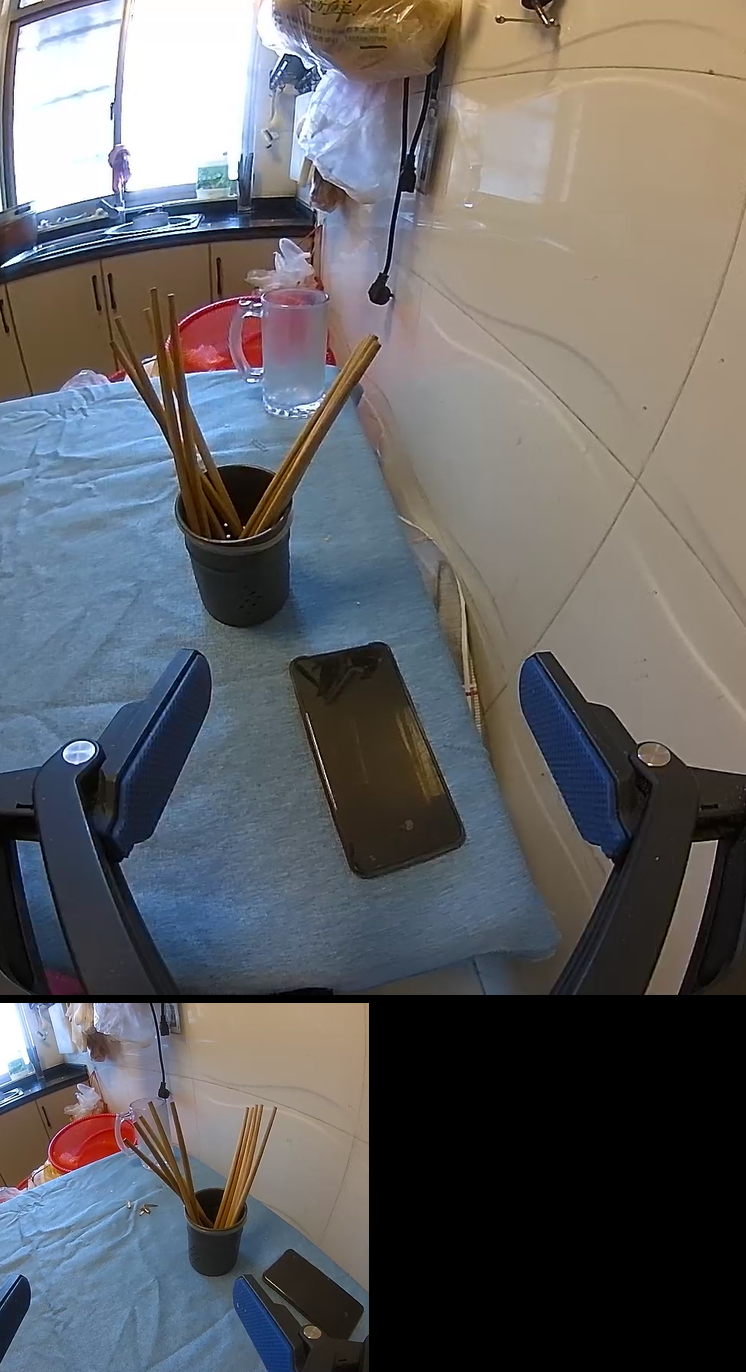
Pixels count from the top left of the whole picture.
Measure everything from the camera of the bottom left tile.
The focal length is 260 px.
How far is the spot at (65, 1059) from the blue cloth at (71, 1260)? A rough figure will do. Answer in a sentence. The spot at (65, 1059) and the blue cloth at (71, 1260) sit about 177 centimeters from each other.
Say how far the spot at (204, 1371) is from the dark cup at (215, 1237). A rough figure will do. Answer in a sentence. From the spot at (204, 1371) to the dark cup at (215, 1237) it is 16 centimeters.
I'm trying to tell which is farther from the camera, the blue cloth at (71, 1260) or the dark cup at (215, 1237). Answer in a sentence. As for the blue cloth at (71, 1260) and the dark cup at (215, 1237), the farther away is the blue cloth.
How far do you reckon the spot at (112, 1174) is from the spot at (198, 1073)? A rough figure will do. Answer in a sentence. In the real scene, the spot at (112, 1174) and the spot at (198, 1073) are separated by 35 centimeters, point to point.
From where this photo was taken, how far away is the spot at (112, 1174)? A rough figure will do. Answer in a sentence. Seen from the camera, the spot at (112, 1174) lies at a depth of 59 centimeters.
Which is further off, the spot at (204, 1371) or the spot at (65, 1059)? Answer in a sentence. Of the pair the spot at (204, 1371) and the spot at (65, 1059), the one farther out is the spot at (65, 1059).
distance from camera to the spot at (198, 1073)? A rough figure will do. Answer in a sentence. The depth of the spot at (198, 1073) is 64 centimeters.
